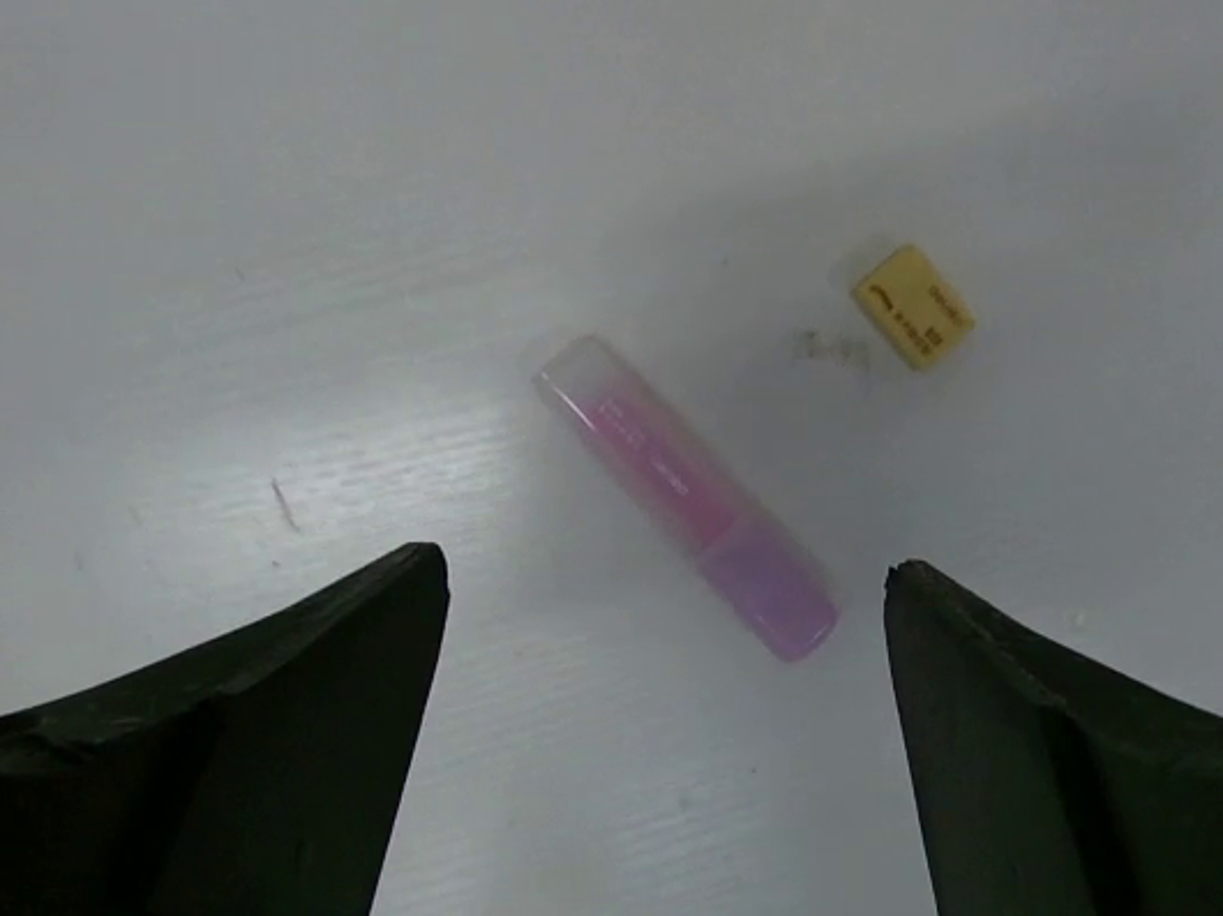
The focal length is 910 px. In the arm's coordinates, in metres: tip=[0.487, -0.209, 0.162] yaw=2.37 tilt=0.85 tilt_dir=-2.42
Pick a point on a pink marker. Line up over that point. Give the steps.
Pink marker: pixel (686, 501)
Going straight down, the gripper lands at: (642, 505)
Offset right in the image ≈ 0.013 m
Offset up in the image ≈ 0.002 m
Image right, in the arm's axes = (cos(yaw), sin(yaw)) = (cos(2.37), sin(2.37)) = (-0.717, 0.697)
Image up, in the arm's axes = (-sin(yaw), cos(yaw)) = (-0.697, -0.717)
Move = offset right * image right + offset up * image up = 0.013 * (-0.717, 0.697) + 0.002 * (-0.697, -0.717) = (-0.011, 0.008) m
Target = tip + move = (0.487, -0.209) + (-0.011, 0.008) = (0.476, -0.201) m
Length of the move = sqrt((-0.011)^2 + 0.008^2) = 0.014 m
Already lined up (within 0.02 m)? 0.014 < 0.02, so yes
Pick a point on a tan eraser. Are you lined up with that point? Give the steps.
Tan eraser: pixel (914, 305)
Going straight down, the gripper lands at: (642, 505)
Offset right in the image ≈ 0.081 m
Offset up in the image ≈ 0.063 m
Image right, in the arm's axes = (cos(yaw), sin(yaw)) = (cos(2.37), sin(2.37)) = (-0.717, 0.697)
Image up, in the arm's axes = (-sin(yaw), cos(yaw)) = (-0.697, -0.717)
Move = offset right * image right + offset up * image up = 0.081 * (-0.717, 0.697) + 0.063 * (-0.697, -0.717) = (-0.102, 0.011) m
Target = tip + move = (0.487, -0.209) + (-0.102, 0.011) = (0.385, -0.198) m
Length of the move = sqrt((-0.102)^2 + 0.011^2) = 0.103 m
Lined up (within 0.02 m)? 0.103 >= 0.02, so no
